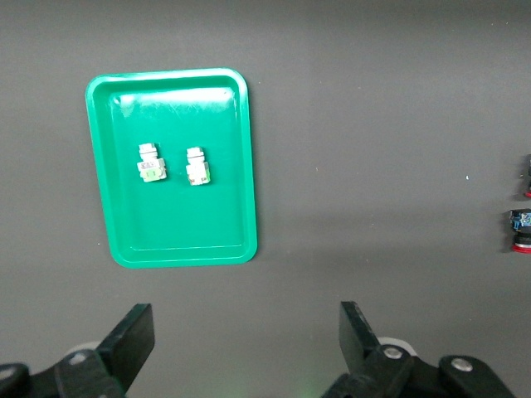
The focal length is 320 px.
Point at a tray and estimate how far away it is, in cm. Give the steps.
Position in the image: (164, 223)
Opposite edges: (165, 71), (177, 266)
Apparent size = √((177 − 165)² + (266 − 71)²) = 195 px
Physical size ≈ 33.4 cm
Distance from the camera = focal length × physical size / apparent size = 320 × 33.4 / 195 = 54.8 cm
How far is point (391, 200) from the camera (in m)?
0.577
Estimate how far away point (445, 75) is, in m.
0.530
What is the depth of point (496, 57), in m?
0.524
